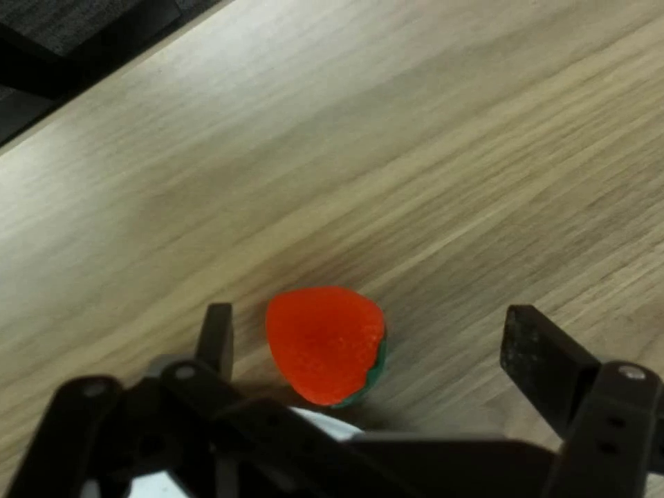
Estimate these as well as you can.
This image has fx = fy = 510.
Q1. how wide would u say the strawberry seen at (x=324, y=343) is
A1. 4.2 centimeters or so.

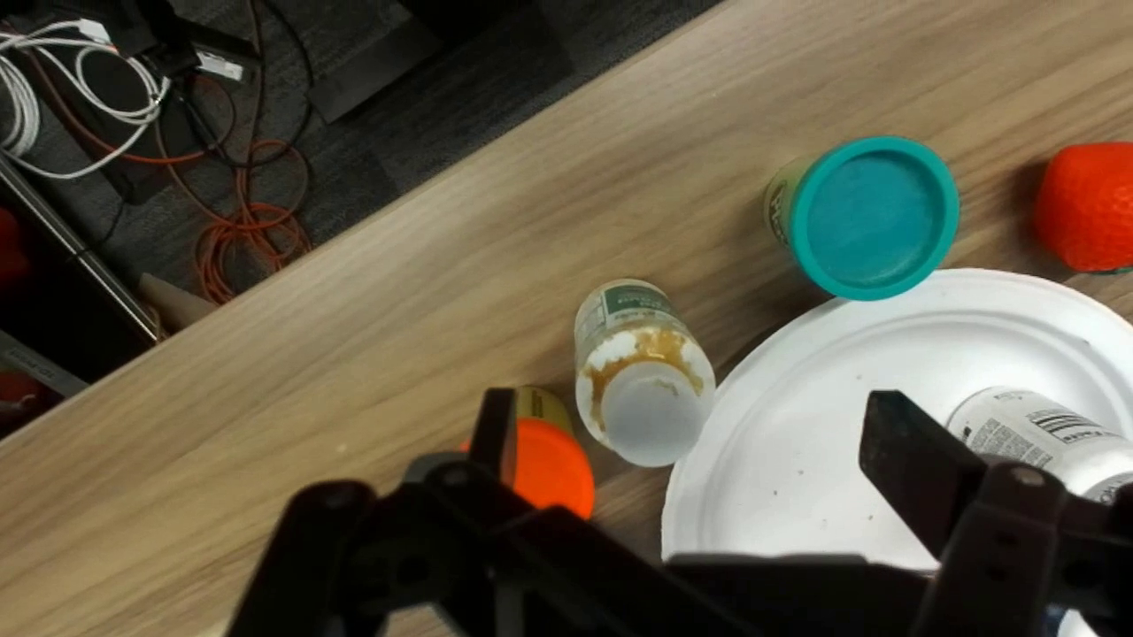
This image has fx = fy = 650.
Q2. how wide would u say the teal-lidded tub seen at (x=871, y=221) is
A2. 5.2 centimeters or so.

